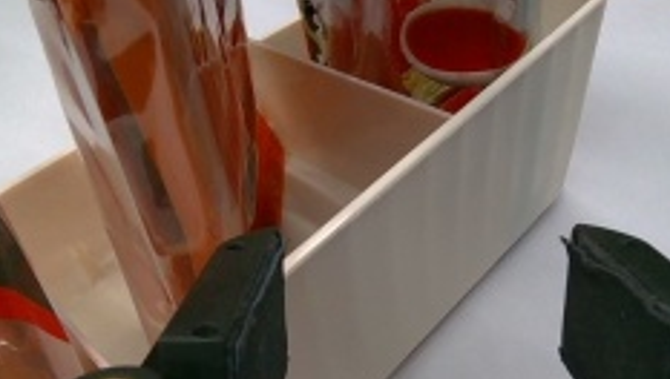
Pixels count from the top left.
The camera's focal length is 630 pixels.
[request] What's the camera-distance offset of the surface at x=625, y=122 beyond the dividing wall @ x=340, y=101? Use millimeters. A rough figure will do. Format: JSON
[reply] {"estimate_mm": 44}
[request] Along the viewing direction, how far away is the surface at x=104, y=345? Use millimeters. A rough figure will do. Format: JSON
[reply] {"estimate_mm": 231}
[request] Which is more close to camera, the surface at x=470, y=363 or the surface at x=579, y=277? Format: JSON
[reply] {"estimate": "surface at x=579, y=277"}
[request] I want to know how far the surface at x=521, y=199 is from the camera. Use millimeters. A rough figure will do. Format: JSON
[reply] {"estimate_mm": 213}
[request] depth of the surface at x=375, y=351
Use millimeters. A rough figure will do. Format: JSON
[reply] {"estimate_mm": 176}
[request] Checking: how far is the surface at x=398, y=274 from my camera right now? Use millimeters. A rough figure will do. Format: JSON
[reply] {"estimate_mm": 163}
